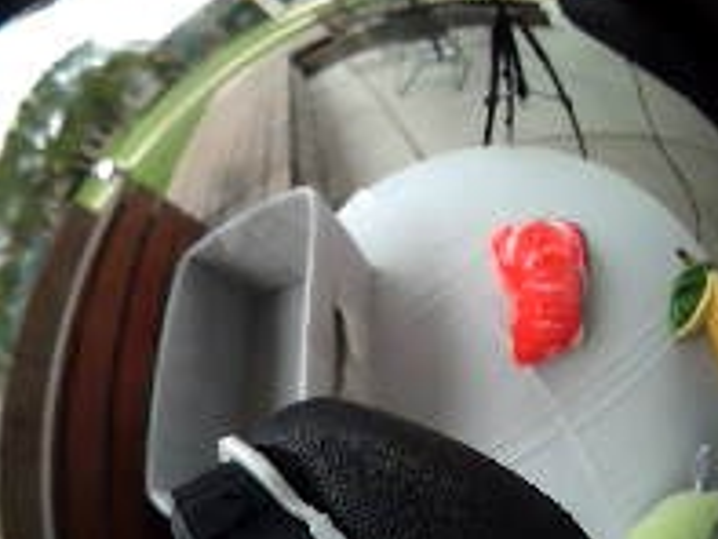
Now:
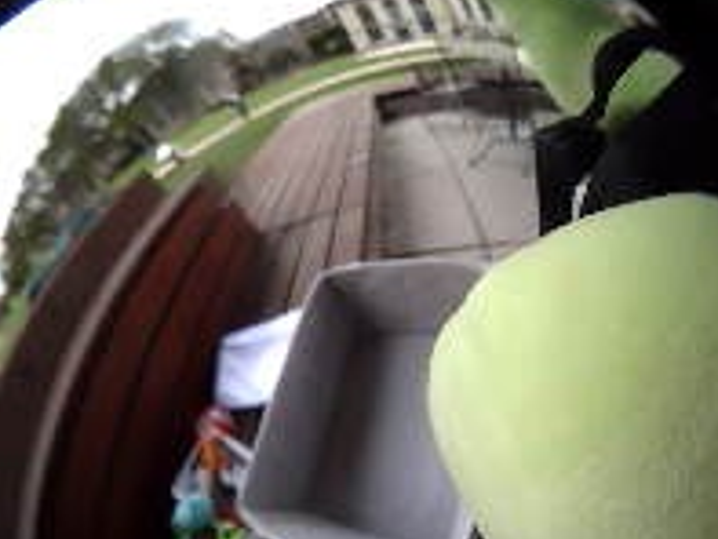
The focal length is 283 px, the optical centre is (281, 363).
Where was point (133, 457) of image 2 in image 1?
[125, 469]
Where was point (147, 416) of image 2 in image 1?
[130, 429]
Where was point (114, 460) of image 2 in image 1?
[109, 476]
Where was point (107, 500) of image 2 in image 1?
[112, 514]
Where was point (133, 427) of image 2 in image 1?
[118, 442]
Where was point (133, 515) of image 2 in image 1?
[140, 522]
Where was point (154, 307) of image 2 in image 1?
[111, 326]
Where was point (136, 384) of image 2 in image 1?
[112, 401]
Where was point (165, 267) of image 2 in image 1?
[112, 285]
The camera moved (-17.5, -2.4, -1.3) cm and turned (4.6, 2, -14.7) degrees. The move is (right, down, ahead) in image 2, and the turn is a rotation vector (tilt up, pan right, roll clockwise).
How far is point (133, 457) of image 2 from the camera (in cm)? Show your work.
In image 1: (125, 469)
Lens distortion: too large to triangulate
Depth ≈ 87.2 cm
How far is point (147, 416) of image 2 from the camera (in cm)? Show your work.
In image 1: (130, 429)
Lens distortion: too large to triangulate
Depth ≈ 93.6 cm
